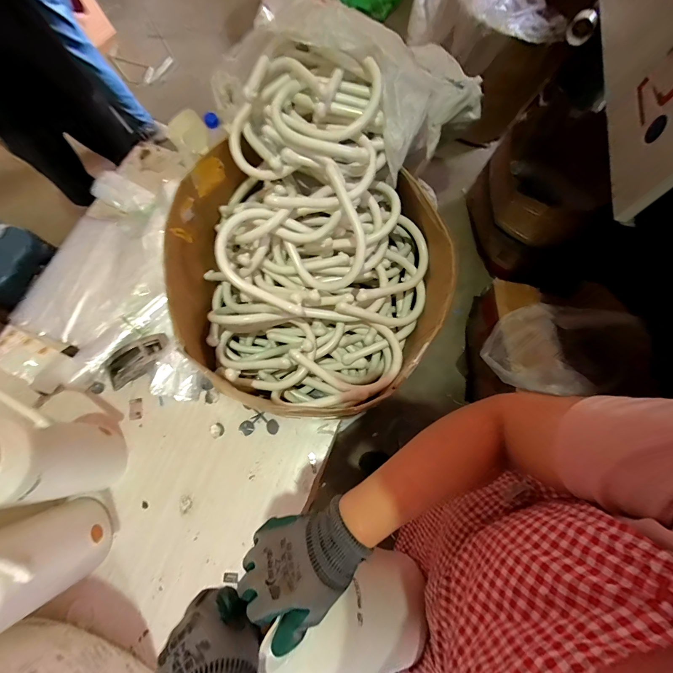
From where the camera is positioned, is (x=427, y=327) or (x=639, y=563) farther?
(x=427, y=327)

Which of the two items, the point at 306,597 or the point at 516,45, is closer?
the point at 306,597

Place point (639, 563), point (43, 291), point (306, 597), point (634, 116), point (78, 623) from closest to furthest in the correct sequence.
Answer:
point (639, 563), point (306, 597), point (78, 623), point (634, 116), point (43, 291)

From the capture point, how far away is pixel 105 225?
41.11 inches

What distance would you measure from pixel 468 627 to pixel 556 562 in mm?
99

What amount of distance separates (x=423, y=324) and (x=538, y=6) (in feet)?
7.481

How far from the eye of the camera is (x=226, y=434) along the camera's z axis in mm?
863

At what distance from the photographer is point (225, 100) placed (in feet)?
3.753

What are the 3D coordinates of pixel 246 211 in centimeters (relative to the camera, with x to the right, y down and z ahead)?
(-18.1, -25.1, 66.1)

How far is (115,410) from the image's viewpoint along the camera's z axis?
88.3 cm

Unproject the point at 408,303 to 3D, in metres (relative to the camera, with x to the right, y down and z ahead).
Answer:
(0.180, -0.083, 0.825)

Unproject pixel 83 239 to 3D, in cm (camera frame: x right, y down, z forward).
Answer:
(-80.2, -30.7, 104.3)

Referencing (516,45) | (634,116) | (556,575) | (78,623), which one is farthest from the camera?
(516,45)

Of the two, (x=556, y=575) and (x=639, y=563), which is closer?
(x=639, y=563)

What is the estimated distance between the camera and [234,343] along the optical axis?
873 millimetres

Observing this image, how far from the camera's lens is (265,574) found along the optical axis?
13.59 inches

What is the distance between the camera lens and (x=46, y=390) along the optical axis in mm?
874

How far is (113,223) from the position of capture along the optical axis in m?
1.040

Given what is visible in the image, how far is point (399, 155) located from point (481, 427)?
1.928ft

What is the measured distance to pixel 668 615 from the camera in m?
0.169

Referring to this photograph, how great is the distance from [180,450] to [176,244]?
0.520 meters

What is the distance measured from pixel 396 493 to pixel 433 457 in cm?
5.6

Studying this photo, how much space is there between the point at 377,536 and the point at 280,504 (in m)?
0.552
